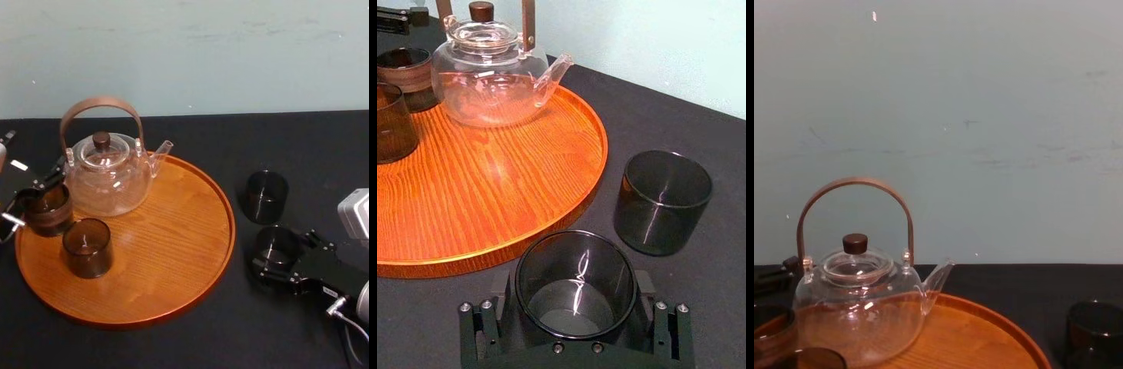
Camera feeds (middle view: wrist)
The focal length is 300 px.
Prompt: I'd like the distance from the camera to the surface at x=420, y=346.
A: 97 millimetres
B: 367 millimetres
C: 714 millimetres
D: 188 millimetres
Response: D

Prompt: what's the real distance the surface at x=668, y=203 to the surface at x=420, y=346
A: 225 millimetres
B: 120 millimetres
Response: A

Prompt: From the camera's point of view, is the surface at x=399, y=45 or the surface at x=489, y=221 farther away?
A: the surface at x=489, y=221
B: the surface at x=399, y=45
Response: B

